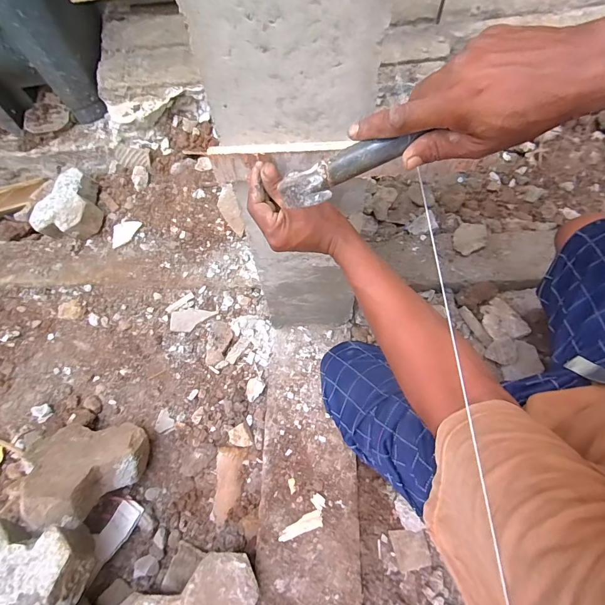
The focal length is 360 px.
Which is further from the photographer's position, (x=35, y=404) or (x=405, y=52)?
(x=405, y=52)

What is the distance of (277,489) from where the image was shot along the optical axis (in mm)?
636

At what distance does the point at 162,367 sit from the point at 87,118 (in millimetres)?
852

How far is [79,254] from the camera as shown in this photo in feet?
3.161

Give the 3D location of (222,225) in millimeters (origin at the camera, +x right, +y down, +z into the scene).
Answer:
(-220, -209, 972)

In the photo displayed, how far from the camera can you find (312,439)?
675 mm

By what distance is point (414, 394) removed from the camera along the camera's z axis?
1.129 ft

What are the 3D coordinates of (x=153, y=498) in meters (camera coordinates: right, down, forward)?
(-0.276, 0.363, 0.659)

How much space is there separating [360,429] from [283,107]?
0.449 meters

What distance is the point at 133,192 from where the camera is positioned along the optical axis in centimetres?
102.9

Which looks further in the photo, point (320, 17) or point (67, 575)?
point (67, 575)

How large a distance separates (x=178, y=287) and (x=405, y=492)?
2.245 feet

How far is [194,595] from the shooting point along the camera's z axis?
0.500 metres

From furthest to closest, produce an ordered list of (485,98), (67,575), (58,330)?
1. (58,330)
2. (67,575)
3. (485,98)

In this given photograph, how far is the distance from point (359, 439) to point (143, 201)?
0.877 meters

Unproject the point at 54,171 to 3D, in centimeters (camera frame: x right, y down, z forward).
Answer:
(-79.9, -42.2, 114.7)

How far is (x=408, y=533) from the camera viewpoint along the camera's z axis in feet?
2.086

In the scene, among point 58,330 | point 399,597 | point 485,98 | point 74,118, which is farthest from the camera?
point 74,118

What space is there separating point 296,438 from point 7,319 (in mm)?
788

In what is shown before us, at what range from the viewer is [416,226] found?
0.911 meters

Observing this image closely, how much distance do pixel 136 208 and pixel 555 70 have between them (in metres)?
1.007

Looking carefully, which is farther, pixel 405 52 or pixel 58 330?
pixel 405 52

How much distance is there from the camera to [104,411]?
0.748m
